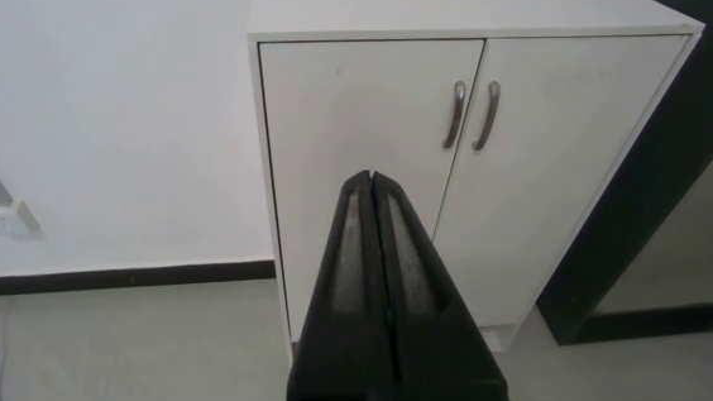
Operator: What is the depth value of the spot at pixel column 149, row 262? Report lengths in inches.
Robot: Around 40.0 inches.
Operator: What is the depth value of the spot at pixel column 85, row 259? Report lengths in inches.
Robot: Around 38.5 inches.
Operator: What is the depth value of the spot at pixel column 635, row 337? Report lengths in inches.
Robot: Around 42.8 inches.
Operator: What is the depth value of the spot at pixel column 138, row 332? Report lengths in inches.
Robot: Around 38.7 inches.
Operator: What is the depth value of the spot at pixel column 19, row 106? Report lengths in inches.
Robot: Around 27.8 inches.
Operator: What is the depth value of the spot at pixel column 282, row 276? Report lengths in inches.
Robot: Around 26.2 inches.
